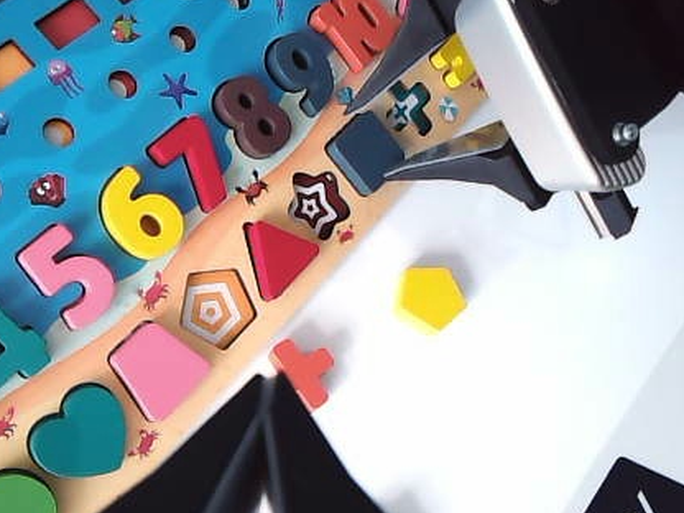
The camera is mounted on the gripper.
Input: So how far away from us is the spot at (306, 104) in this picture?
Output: Roughly 36.3 cm.
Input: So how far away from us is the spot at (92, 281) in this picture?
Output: Roughly 29.2 cm.
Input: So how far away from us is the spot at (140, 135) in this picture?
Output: Roughly 32.0 cm.
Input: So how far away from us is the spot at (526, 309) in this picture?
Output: Roughly 39.3 cm.
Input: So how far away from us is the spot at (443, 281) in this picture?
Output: Roughly 36.8 cm.
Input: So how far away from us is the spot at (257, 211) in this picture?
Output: Roughly 34.3 cm.
